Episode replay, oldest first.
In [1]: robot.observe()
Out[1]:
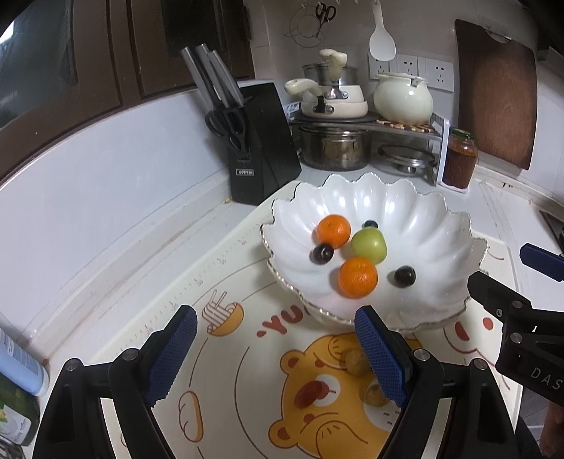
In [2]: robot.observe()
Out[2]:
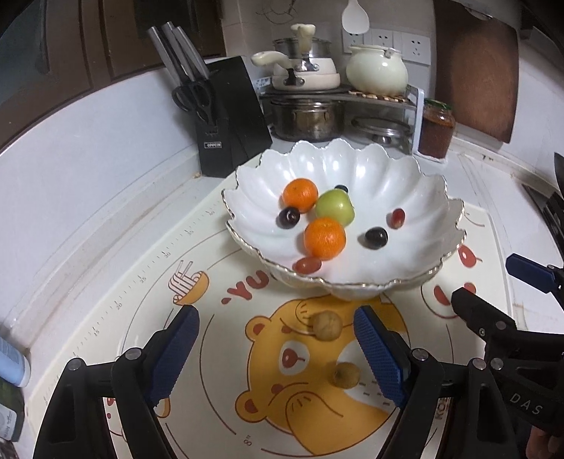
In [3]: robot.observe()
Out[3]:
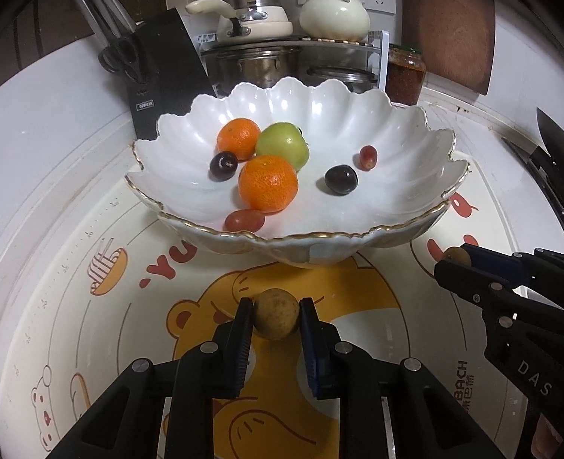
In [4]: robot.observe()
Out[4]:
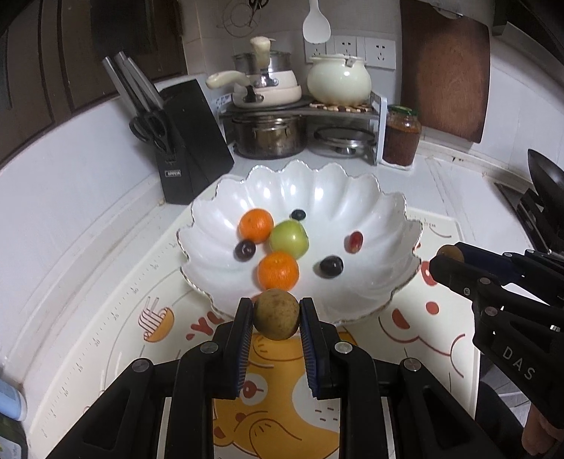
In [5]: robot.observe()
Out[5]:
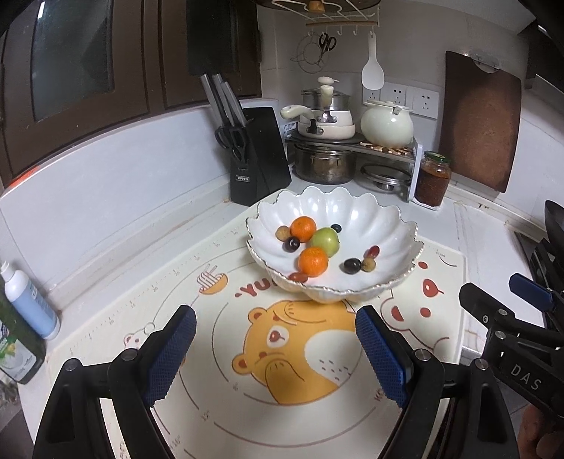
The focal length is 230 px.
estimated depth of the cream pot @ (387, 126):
53.1 cm.
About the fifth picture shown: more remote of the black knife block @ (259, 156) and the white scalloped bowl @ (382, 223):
The black knife block.
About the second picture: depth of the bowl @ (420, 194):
28.4 cm.
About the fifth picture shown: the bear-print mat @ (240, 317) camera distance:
29.4 cm.
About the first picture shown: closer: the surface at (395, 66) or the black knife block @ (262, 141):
The black knife block @ (262, 141).
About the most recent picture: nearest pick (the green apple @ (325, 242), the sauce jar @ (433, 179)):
The green apple.
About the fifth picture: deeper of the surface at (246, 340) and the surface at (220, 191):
The surface at (220, 191).
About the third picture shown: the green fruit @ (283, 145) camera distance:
18.4 cm.
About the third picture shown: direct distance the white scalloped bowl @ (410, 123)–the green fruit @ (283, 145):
14.9 cm.
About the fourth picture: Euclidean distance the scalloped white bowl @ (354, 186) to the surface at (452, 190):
30.4 cm.
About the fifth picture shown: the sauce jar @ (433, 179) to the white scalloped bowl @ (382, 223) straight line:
26.7 cm.
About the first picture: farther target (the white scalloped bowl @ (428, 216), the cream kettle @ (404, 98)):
The cream kettle.
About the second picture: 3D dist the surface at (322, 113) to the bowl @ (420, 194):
32.4 cm.
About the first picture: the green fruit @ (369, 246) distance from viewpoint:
25.8 cm.
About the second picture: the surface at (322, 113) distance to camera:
49.5 cm.
